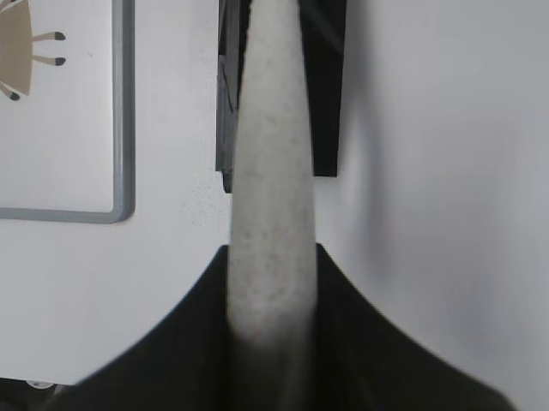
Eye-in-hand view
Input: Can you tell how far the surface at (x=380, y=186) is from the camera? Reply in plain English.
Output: Roughly 26.8 cm.
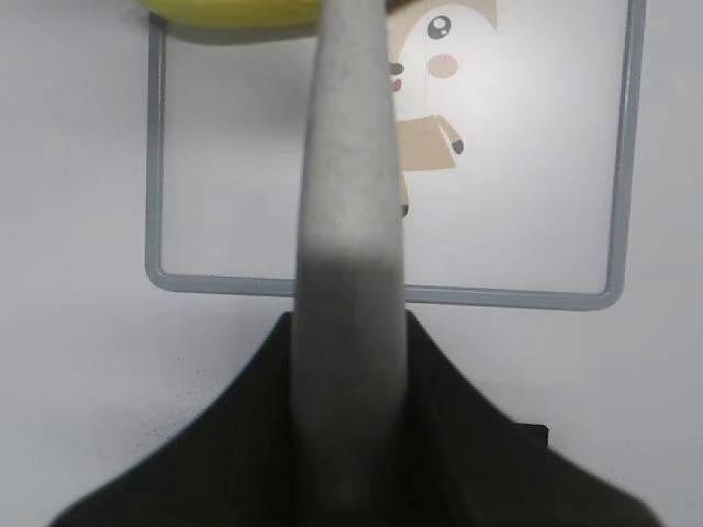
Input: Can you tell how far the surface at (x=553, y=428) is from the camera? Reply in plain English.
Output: Roughly 25.6 cm.
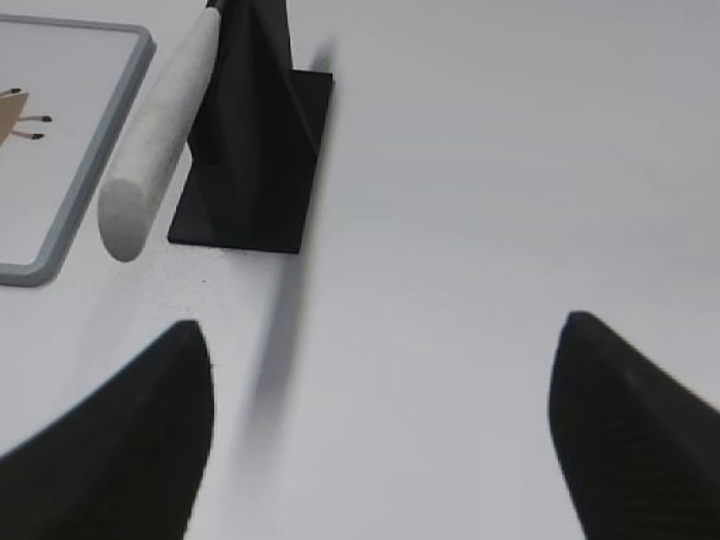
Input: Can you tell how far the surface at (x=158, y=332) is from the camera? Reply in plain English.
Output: Roughly 38.2 cm.
